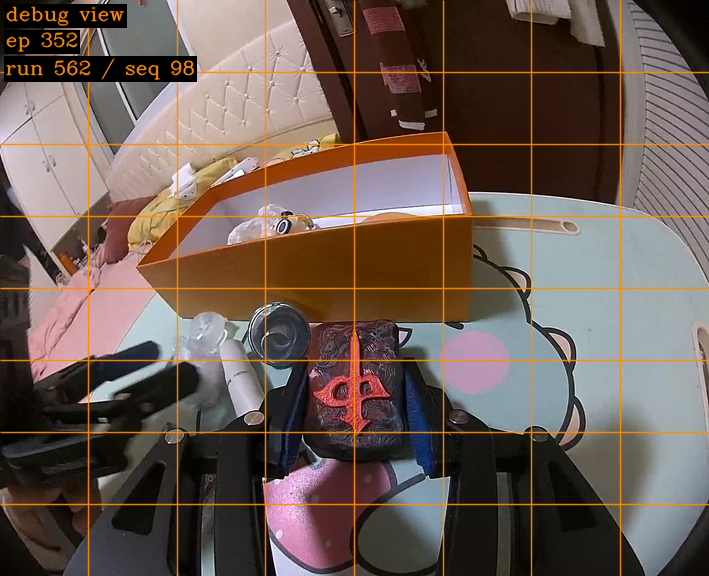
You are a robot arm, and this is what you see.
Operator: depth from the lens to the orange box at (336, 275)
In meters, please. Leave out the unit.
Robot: 0.130
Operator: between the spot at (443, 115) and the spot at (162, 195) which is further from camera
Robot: spot at (162, 195)
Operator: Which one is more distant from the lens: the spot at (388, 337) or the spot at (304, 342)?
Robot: spot at (304, 342)
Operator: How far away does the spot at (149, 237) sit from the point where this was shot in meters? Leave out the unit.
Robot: 0.773
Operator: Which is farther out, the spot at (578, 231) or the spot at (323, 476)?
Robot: spot at (578, 231)
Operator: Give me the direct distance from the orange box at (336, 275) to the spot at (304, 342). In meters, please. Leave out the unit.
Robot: 0.044
